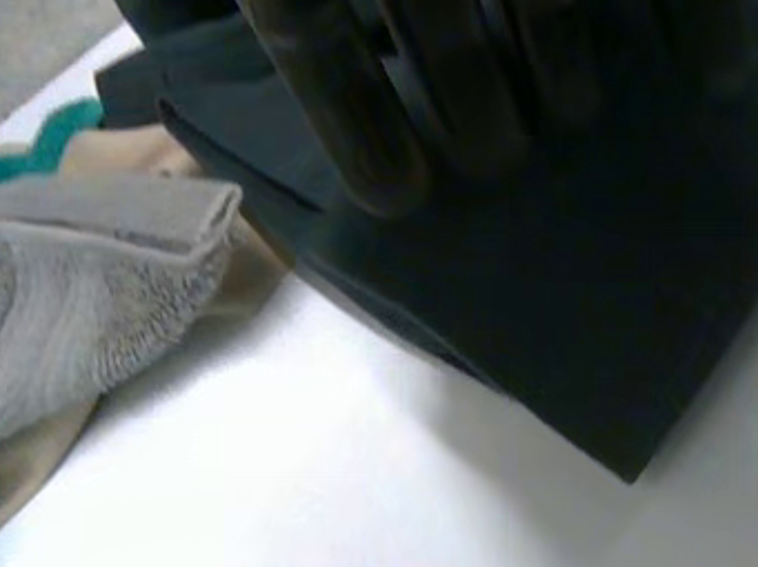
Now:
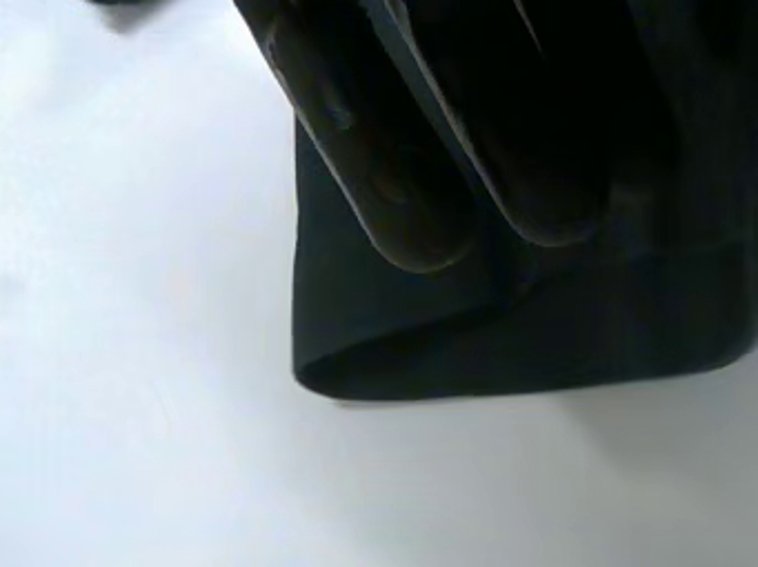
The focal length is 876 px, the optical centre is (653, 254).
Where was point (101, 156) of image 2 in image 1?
[420, 539]
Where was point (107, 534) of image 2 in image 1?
out of view
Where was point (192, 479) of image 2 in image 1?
out of view
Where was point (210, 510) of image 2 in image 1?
out of view
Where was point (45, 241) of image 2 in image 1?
out of view
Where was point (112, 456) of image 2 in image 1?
out of view
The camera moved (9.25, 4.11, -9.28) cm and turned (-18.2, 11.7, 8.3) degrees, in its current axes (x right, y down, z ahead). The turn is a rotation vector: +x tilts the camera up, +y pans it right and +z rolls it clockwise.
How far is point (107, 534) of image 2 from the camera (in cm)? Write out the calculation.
Same point in image 1: out of view, so can't triangulate
Estimated depth ≈ 22.9 cm
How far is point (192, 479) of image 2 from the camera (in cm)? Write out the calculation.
Same point in image 1: out of view, so can't triangulate
Estimated depth ≈ 23.0 cm
